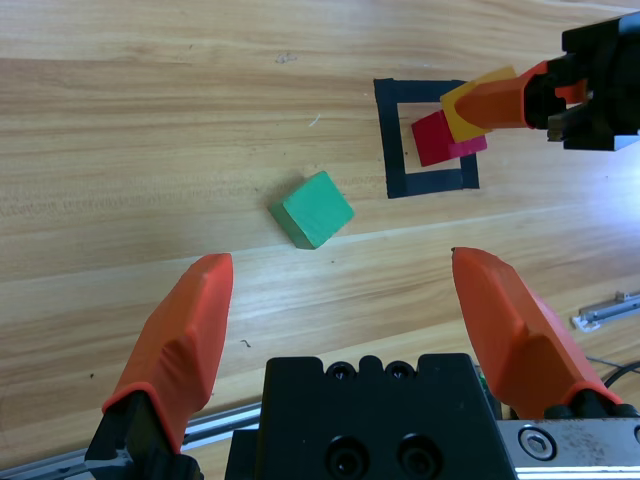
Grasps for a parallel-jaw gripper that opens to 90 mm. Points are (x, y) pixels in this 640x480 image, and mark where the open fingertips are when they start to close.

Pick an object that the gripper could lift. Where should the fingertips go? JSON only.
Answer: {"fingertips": [[267, 246], [344, 186]]}

